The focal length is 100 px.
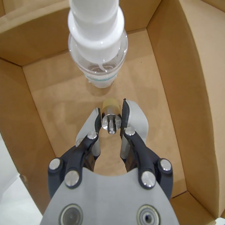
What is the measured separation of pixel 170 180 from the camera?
0.061 meters

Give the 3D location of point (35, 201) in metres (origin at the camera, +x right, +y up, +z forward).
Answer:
(-0.084, -0.097, 0.107)

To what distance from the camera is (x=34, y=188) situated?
11.2 cm

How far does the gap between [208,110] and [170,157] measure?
0.112 m

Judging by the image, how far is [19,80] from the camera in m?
0.137

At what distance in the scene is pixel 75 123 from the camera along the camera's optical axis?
0.535ft

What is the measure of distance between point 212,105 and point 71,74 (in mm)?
185

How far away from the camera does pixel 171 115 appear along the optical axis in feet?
0.546

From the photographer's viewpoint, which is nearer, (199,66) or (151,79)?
(199,66)

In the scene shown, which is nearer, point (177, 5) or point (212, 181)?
point (177, 5)

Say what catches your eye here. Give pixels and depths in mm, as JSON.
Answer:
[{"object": "white cap", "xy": [98, 49], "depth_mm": 48}]

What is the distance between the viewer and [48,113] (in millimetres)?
159

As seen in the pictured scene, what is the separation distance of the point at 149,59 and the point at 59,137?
18.8 cm

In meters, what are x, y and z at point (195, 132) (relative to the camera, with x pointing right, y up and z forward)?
(0.112, -0.027, 0.129)

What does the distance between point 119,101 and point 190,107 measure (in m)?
0.097

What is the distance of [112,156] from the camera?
0.173 meters

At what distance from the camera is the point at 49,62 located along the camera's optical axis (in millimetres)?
151

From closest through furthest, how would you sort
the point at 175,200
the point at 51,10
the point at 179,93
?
1. the point at 51,10
2. the point at 179,93
3. the point at 175,200
